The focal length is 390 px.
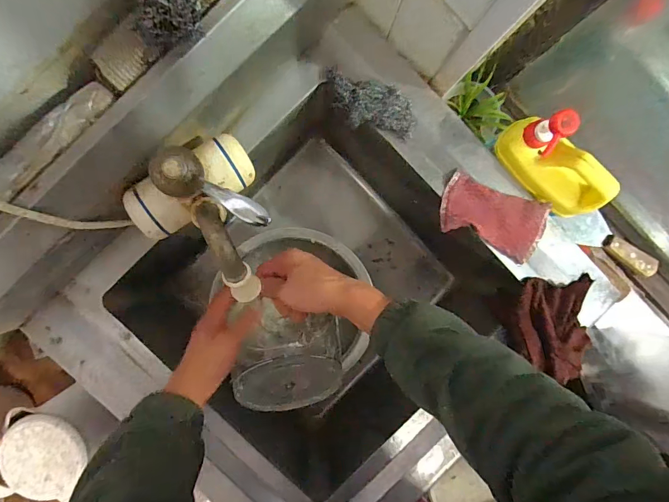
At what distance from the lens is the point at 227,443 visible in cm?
49.7

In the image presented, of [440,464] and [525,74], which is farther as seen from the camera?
[525,74]

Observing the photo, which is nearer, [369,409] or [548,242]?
[548,242]

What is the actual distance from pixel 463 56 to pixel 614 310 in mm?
610

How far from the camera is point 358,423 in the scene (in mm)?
617

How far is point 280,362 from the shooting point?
48.9 centimetres

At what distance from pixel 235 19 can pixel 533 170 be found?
389mm

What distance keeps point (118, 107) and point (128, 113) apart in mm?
10

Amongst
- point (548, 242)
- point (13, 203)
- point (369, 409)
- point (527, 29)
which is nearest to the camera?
point (13, 203)

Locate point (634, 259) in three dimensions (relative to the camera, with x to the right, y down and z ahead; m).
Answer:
(0.515, 0.016, 0.681)

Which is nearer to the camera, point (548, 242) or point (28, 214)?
point (28, 214)

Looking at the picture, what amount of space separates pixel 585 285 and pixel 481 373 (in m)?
0.27

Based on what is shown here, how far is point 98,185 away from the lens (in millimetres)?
384

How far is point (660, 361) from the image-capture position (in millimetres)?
708

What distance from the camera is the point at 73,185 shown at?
36.9 centimetres

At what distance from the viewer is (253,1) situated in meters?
0.38

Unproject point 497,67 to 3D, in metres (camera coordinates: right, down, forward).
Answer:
(0.226, -0.255, 0.555)

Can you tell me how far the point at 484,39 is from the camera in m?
0.41

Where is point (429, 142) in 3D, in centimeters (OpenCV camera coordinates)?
(12.5, -14.2, 52.1)

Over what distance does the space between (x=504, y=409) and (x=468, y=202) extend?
27.6 centimetres

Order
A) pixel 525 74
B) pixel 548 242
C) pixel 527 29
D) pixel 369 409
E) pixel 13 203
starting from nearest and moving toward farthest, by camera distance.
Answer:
pixel 13 203 < pixel 527 29 < pixel 548 242 < pixel 369 409 < pixel 525 74

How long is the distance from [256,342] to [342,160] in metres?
0.41

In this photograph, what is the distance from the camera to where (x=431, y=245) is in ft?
2.49
